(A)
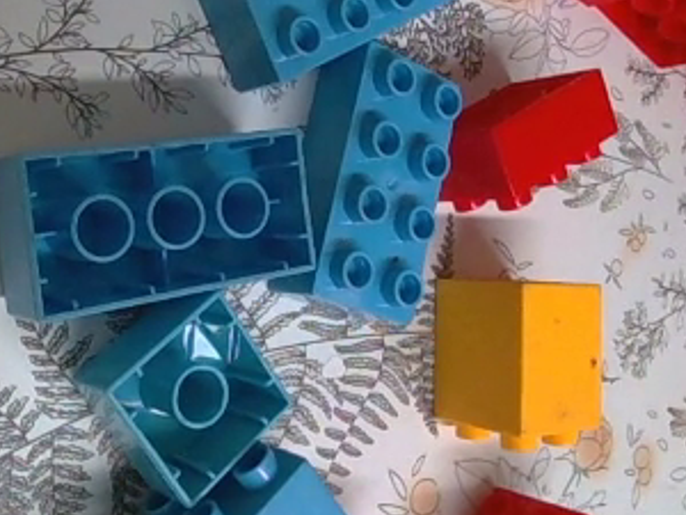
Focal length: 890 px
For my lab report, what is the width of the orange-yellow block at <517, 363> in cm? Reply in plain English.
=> The width of the orange-yellow block at <517, 363> is 4.3 cm.
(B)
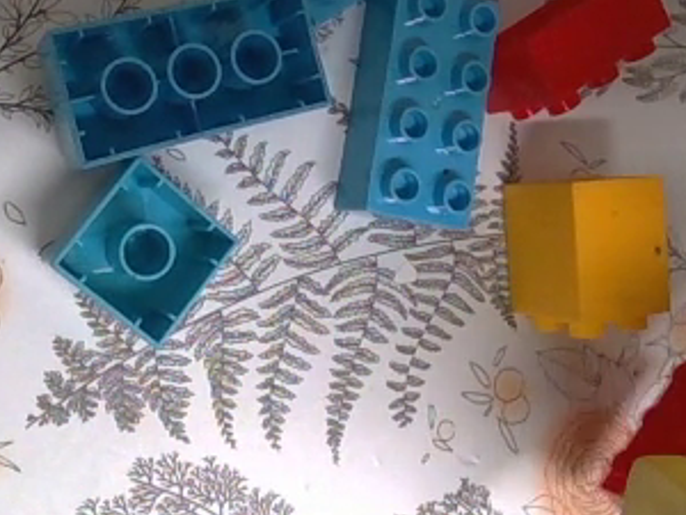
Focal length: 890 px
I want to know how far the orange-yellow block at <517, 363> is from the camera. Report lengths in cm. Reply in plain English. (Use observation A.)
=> The distance between the lens and the orange-yellow block at <517, 363> is 22.3 cm.
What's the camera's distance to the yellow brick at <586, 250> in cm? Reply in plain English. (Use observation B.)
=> The yellow brick at <586, 250> sits 23.8 cm from the camera.
